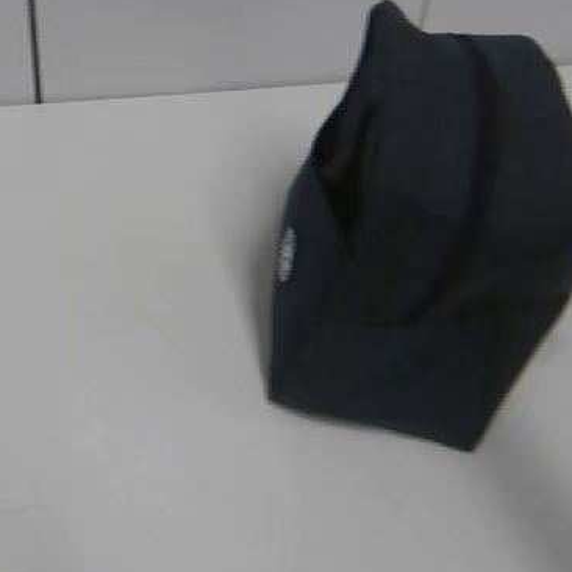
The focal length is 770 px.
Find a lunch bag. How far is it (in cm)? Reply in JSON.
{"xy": [435, 238], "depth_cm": 36.3}
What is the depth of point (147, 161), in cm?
63.4
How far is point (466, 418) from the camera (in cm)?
42.1
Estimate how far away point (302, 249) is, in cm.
42.6
